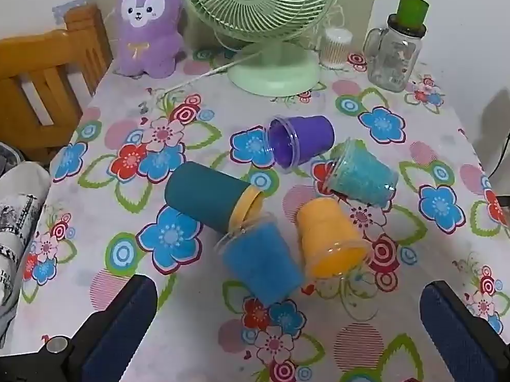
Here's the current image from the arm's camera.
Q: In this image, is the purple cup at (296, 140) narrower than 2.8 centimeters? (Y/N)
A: N.
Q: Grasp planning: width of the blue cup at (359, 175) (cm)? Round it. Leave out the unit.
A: 6
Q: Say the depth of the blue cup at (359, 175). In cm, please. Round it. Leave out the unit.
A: 38
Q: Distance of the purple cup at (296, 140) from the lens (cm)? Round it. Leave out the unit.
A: 39
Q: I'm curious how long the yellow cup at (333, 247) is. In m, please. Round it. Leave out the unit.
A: 0.09
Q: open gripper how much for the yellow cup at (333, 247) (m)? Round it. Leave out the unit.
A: 0.06
